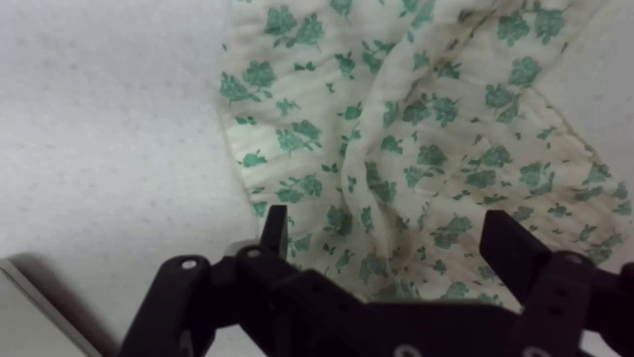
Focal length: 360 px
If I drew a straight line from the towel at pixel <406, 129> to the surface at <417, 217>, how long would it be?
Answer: 5.0 centimetres.
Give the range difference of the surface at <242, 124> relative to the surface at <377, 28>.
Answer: 2.4 centimetres.
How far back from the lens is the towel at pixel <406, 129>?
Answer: 18.2 centimetres.
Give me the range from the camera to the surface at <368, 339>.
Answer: 7.3 centimetres.
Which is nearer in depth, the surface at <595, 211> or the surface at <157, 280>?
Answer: The surface at <157, 280>.
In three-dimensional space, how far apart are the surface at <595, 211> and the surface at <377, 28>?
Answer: 17.0 centimetres.
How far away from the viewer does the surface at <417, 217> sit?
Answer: 19.9 centimetres.
